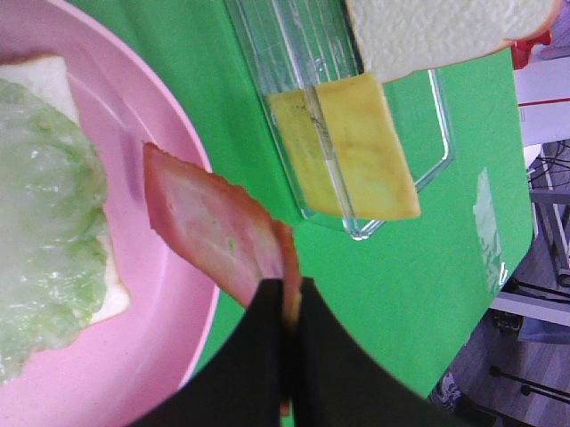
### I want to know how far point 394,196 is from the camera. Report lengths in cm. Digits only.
23

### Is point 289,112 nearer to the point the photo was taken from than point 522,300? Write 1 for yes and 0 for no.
1

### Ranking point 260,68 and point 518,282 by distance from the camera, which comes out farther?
point 518,282

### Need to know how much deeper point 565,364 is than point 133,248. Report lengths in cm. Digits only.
295

